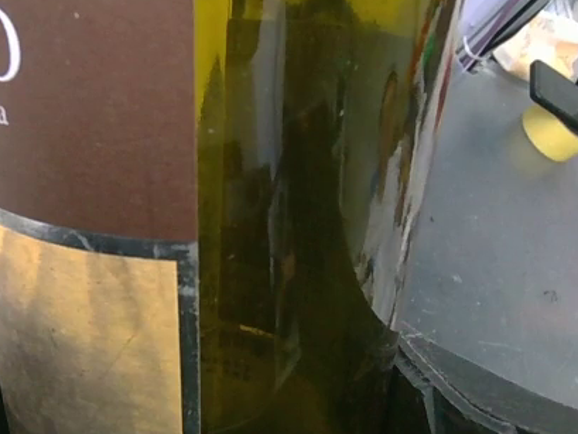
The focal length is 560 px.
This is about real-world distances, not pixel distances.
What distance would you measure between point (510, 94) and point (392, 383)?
2.549 feet

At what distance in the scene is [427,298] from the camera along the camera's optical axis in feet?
1.73

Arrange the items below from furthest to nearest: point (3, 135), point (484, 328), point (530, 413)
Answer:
1. point (484, 328)
2. point (530, 413)
3. point (3, 135)

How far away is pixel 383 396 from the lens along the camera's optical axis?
98 mm

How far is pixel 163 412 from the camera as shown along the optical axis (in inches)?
2.69

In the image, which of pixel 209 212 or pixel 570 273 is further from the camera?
pixel 570 273

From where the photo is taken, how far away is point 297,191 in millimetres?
62

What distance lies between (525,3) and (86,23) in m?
0.78

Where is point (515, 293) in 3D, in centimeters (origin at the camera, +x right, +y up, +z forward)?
(23.3, -8.0, 59.4)

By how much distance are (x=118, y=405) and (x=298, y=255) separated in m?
0.03

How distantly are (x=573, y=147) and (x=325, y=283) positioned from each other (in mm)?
782

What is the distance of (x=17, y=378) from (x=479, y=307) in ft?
1.75

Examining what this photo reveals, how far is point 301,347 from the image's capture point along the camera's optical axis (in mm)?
72

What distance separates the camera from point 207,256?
0.06 m

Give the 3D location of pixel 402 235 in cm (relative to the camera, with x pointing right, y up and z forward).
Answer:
(1.5, -0.3, 7.7)

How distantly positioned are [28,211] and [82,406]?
2.7cm

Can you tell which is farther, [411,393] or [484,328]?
[484,328]

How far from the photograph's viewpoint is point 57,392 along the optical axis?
0.07m

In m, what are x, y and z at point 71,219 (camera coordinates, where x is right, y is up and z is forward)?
(-0.024, 0.000, 0.058)

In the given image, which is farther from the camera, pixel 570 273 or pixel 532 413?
pixel 570 273

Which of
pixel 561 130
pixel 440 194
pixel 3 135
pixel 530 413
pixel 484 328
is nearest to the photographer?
pixel 3 135

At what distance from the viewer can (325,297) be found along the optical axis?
0.07 meters

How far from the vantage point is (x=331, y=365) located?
0.08 meters
